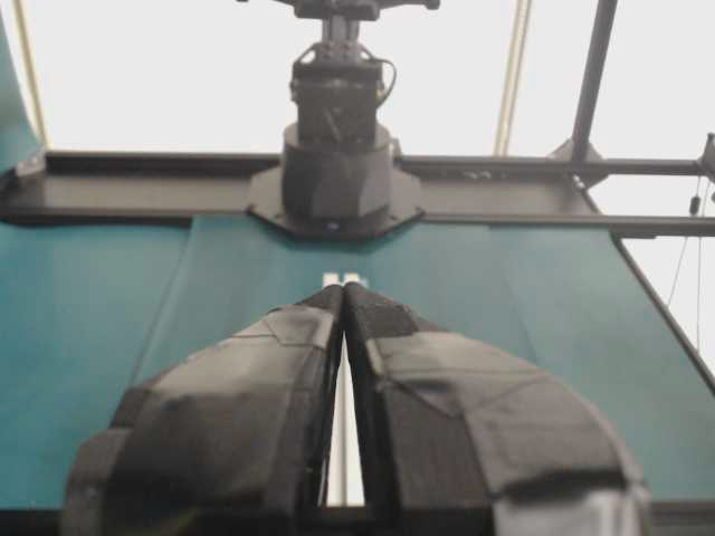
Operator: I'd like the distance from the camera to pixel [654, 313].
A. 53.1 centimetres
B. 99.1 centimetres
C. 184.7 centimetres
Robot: A
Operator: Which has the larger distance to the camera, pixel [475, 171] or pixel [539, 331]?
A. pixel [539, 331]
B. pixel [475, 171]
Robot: B
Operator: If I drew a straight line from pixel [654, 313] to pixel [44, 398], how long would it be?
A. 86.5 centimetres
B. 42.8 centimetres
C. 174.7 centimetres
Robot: B
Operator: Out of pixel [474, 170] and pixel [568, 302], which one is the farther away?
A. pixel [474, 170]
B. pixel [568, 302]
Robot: A
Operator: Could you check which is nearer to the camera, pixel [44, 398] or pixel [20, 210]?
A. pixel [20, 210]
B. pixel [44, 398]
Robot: B
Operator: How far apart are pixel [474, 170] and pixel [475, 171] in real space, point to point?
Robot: 0.2 centimetres
